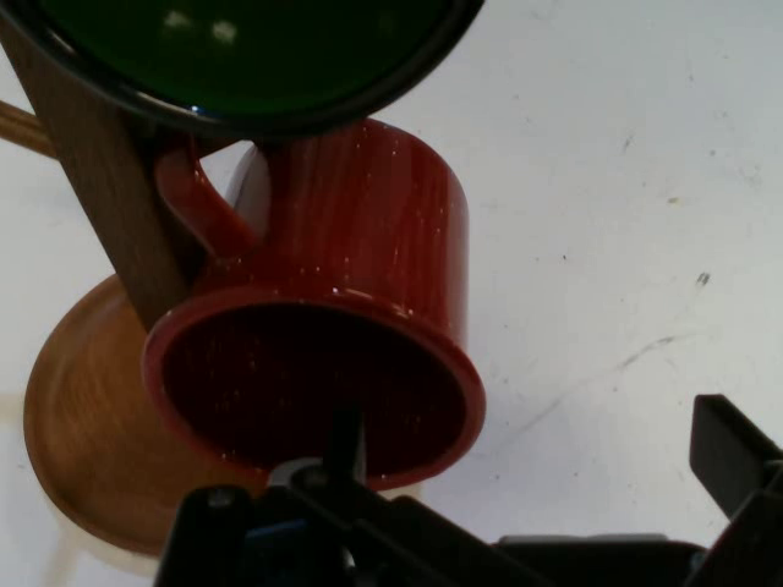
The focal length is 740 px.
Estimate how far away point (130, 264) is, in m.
0.222
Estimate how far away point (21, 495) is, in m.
0.293
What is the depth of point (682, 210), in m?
0.365
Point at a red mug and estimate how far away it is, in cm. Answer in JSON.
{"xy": [327, 300], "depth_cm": 18.3}
